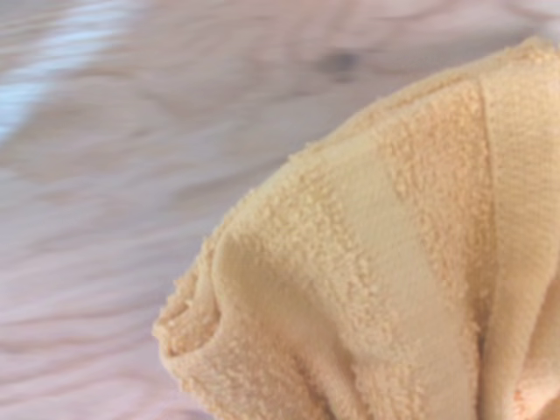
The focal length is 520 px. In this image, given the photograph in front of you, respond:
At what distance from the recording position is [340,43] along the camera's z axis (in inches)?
6.52

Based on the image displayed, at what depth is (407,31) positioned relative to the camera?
16.4 centimetres

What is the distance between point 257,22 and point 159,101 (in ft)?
0.132

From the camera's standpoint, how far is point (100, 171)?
170mm

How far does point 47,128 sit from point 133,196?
0.036m

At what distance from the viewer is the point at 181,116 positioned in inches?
6.64

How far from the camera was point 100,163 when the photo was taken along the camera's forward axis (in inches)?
6.69

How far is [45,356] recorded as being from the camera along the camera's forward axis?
0.556 ft

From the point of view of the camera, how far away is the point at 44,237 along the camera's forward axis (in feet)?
0.559

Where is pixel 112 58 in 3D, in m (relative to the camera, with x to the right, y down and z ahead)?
(-0.057, -0.050, 0.171)

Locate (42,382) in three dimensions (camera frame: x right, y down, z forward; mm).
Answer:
(-78, 54, 169)

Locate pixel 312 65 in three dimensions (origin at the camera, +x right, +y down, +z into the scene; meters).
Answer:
(0.008, -0.047, 0.166)

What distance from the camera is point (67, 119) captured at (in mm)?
171

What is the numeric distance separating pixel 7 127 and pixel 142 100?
45 millimetres

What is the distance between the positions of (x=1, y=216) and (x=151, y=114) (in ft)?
0.196

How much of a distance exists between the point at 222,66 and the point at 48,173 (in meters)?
0.066

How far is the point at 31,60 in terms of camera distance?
0.569 ft
